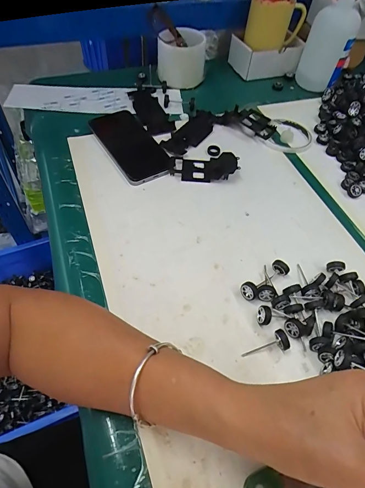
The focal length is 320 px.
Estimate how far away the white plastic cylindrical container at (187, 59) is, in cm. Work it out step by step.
Opposite edges: (182, 27), (182, 89)
Actual size ≈ 11.7 cm
Size in the image = 89 - 27 = 62 px
Distance = focal length × actual size / size in the image = 320 × 11.7 / 62 = 60.4 cm
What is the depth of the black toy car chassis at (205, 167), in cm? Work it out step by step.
Opposite edges: (169, 173), (239, 166)
Actual size ≈ 10.1 cm
Size in the image = √((239 - 169)² + (173 - 166)²) = 70 px
Distance = focal length × actual size / size in the image = 320 × 10.1 / 70 = 46.2 cm
